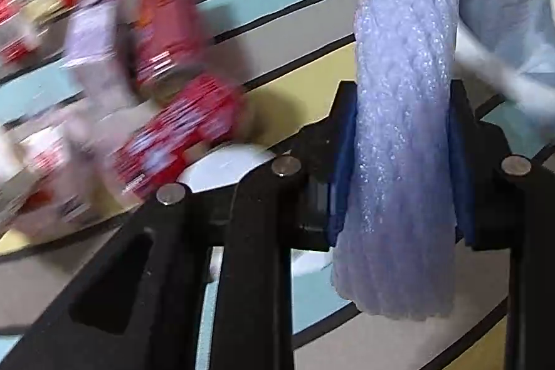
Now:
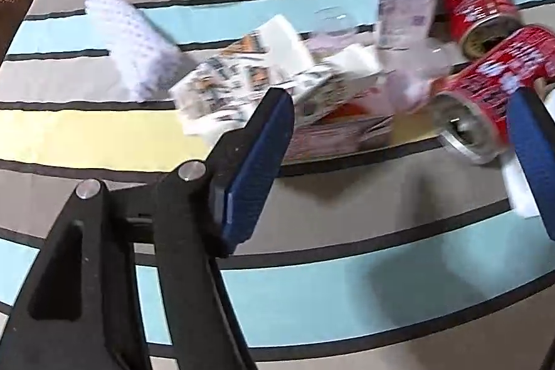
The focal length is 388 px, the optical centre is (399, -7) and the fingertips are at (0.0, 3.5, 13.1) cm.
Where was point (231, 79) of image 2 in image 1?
out of view
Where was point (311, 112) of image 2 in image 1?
[2, 209]
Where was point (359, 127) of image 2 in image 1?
[55, 212]
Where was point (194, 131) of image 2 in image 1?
out of view
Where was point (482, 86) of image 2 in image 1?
[125, 168]
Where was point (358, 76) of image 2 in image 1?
[4, 180]
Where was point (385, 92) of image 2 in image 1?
[67, 174]
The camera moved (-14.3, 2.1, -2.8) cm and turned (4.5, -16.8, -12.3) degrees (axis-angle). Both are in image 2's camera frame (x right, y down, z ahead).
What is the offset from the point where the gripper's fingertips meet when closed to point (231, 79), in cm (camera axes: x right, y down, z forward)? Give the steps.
In image 1: out of view, so can't triangulate
Estimated depth ≈ 15.5 cm
Right of the camera ≈ -7.3 cm
Down from the camera ≈ 3.8 cm
Offset = (right, down, depth) − fingertips = (-7.3, 3.8, 15.5) − (0.0, 3.5, 13.1) = (-7.3, 0.3, 2.4) cm
Between the fingers? no
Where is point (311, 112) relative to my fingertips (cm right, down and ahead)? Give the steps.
In image 1: (2, 209)
Lens distortion: too large to triangulate
Estimated depth ≈ 15.7 cm
Right of the camera ≈ -3.7 cm
Down from the camera ≈ 5.1 cm
Offset = (right, down, depth) − fingertips = (-3.7, 5.1, 15.7) − (0.0, 3.5, 13.1) = (-3.7, 1.6, 2.6) cm
Between the fingers? no
